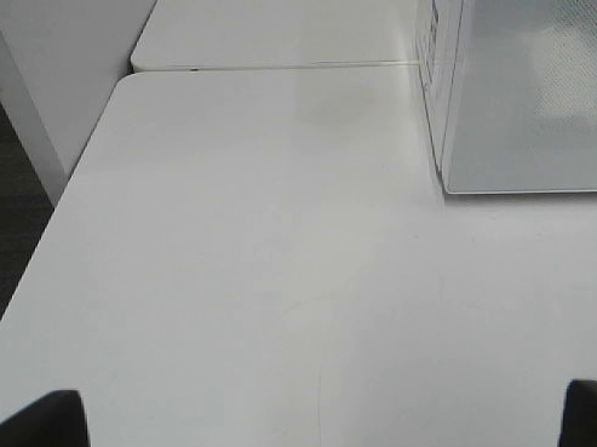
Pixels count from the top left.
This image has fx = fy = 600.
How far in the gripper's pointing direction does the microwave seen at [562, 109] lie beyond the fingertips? Around 0.370m.
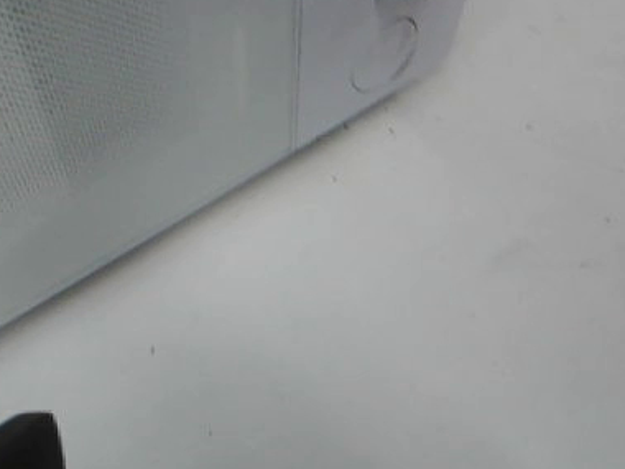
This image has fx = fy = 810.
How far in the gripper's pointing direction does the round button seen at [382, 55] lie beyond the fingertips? Around 0.243m.
